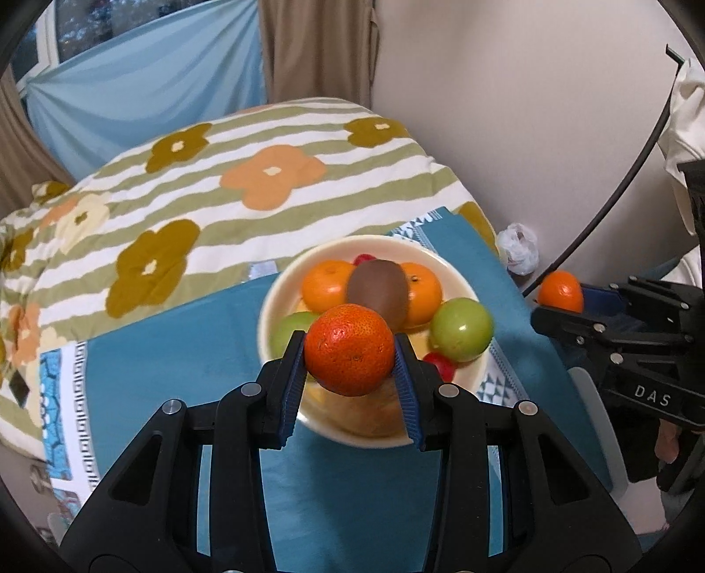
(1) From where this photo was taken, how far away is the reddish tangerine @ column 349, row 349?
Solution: 3.7 inches.
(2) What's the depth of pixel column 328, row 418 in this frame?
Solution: 7.1 inches.
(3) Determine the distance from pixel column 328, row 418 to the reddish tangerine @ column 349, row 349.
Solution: 4.8 inches.
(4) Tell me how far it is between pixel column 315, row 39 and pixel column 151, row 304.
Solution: 48.5 inches.
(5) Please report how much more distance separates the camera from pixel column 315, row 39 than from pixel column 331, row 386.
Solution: 31.4 inches.
